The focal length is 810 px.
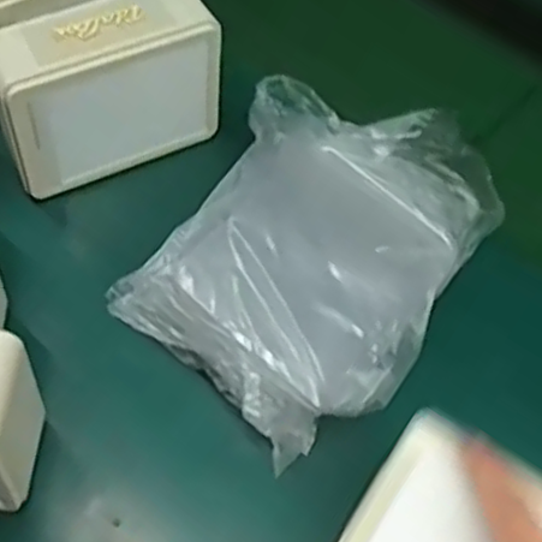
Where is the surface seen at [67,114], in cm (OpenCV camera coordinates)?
(-12.1, -9.3, 47.0)

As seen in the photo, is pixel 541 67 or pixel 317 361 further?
pixel 541 67

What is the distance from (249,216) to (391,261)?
0.084 m

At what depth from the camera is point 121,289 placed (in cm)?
47.7

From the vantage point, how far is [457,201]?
520mm

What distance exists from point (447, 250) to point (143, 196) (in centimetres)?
20.2

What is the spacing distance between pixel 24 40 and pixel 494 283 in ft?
1.307

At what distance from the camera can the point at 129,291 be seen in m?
0.473

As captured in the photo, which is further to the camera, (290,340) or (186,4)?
(186,4)

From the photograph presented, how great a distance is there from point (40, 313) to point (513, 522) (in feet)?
1.038

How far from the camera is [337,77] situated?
0.800 metres

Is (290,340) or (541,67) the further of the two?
(541,67)

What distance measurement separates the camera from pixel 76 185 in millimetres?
524

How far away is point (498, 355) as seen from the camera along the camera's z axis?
2.126 ft

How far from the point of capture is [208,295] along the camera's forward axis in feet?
1.417

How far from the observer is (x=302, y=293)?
441mm

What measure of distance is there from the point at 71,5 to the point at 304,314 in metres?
0.233

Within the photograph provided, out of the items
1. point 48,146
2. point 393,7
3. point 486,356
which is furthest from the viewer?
point 393,7

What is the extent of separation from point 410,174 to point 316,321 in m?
0.129

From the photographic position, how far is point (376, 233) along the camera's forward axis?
47.1 cm

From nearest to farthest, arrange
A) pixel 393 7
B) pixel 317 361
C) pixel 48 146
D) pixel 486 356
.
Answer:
pixel 317 361 < pixel 48 146 < pixel 486 356 < pixel 393 7

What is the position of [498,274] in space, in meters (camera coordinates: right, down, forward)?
(0.175, 0.002, 0.652)

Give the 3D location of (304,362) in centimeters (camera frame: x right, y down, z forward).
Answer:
(1.7, 4.6, 42.4)
